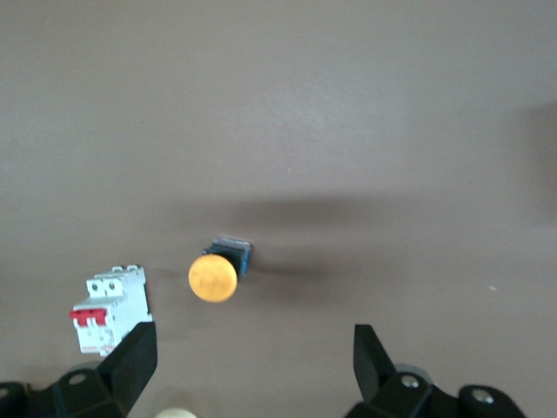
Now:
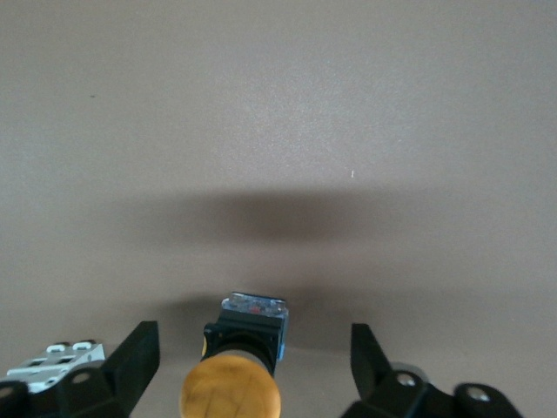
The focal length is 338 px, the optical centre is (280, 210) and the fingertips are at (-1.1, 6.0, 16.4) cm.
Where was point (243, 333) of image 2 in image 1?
[223, 252]
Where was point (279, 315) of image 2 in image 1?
[244, 248]
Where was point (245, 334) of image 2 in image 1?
[224, 253]
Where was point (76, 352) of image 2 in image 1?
[129, 271]
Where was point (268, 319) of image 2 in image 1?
[237, 249]
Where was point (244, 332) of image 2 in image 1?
[223, 253]
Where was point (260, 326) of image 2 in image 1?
[232, 251]
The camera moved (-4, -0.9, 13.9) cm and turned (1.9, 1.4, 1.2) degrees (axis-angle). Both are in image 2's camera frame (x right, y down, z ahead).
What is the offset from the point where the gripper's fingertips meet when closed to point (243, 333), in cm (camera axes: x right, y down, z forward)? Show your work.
Same point in image 1: (223, 252)
Lens distortion: small
Corrected for the turn = (223, 252) rotated by (-1.9, -1.4, -1.2) degrees = (215, 265)
Shift in y = 265 - 333 = -68 px
Pixels from centre = 265 - 210 = 55 px
Depth = (focal length * move down - pixels from centre * move ahead) / shift = (338 * (-0.9) - 55 * 13.9) / (-68) = (-304.2 - 764.5) / (-68) = -1068.7 / (-68) = 15.7 cm
Right of the camera = (x - centre x) * depth / focal length = (243 - 280) * 15.7 / 338 = -1.7 cm
Down from the camera = (y - centre y) * depth / focal length = (333 - 210) * 15.7 / 338 = 5.7 cm
Offset = (right, down, depth) - fingertips = (-1.7, 5.7, 15.7) - (-1.1, 6.0, 16.4) = (-0.6, -0.3, -0.7) cm
Between the fingers? yes
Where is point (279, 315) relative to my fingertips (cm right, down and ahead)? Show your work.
Same point in image 1: (244, 248)
Lens distortion: small
Corrected for the turn = (244, 248) rotated by (-1.9, -1.4, -1.2) degrees = (236, 260)
Shift in y = 260 - 315 = -55 px
Pixels from centre = 260 - 210 = 50 px
Depth = (focal length * move down - pixels from centre * move ahead) / shift = (338 * (-0.9) - 50 * 13.9) / (-55) = (-304.2 - 695) / (-55) = -999.2 / (-55) = 18.2 cm
Right of the camera = (x - centre x) * depth / focal length = (279 - 280) * 18.2 / 338 = -0.1 cm
Down from the camera = (y - centre y) * depth / focal length = (315 - 210) * 18.2 / 338 = 5.7 cm
Offset = (right, down, depth) - fingertips = (-0.1, 5.7, 18.2) - (-1.1, 6.0, 16.4) = (1.0, -0.3, 1.8) cm
Between the fingers? no
